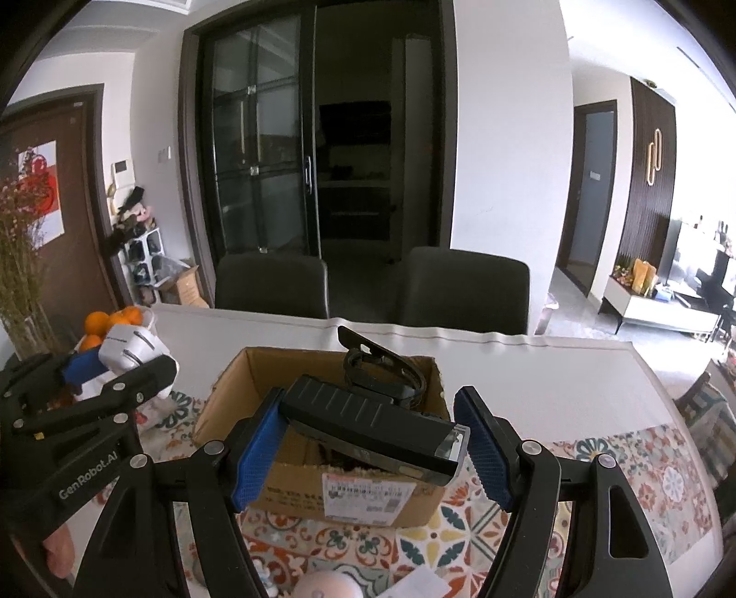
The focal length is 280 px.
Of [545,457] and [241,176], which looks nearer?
[545,457]

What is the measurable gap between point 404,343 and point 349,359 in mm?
469

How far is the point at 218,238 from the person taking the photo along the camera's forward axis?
1.626 m

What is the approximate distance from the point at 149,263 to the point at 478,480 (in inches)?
82.70

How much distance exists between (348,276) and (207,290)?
125.4 centimetres

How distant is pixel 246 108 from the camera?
3.855ft

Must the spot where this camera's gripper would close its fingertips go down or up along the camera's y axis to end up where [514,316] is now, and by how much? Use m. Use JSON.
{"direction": "up", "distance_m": 0.037}

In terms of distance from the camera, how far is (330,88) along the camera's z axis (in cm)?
159.0

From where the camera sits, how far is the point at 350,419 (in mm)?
96

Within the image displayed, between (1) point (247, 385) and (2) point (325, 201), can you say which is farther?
(2) point (325, 201)

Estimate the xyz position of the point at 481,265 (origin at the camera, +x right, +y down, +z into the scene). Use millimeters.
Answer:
(305, -144, 743)

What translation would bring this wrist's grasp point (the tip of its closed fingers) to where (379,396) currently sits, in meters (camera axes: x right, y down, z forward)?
(0.002, -0.005, -0.020)

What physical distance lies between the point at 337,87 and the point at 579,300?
9.586ft

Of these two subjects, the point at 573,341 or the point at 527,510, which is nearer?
the point at 527,510

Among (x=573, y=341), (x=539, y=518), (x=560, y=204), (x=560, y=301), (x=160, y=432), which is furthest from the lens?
(x=560, y=301)

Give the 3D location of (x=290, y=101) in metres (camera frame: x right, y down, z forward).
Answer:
(-0.432, -1.147, 1.148)

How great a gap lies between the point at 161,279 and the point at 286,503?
189.2 cm

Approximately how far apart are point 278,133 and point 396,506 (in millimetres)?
1655

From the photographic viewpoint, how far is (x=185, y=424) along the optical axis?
0.384 m

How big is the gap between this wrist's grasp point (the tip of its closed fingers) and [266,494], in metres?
0.212

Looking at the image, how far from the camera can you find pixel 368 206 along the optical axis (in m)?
2.325

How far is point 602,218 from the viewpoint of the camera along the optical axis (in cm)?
242.9

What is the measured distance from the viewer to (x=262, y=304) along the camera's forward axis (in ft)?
2.387

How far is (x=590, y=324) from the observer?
1971 mm

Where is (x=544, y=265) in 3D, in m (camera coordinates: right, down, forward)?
(0.938, -0.279, 1.324)

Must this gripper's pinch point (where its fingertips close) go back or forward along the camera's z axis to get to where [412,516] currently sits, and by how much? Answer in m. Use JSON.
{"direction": "forward", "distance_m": 0.108}

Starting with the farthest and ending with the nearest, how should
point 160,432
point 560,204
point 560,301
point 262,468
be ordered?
point 560,301
point 560,204
point 160,432
point 262,468
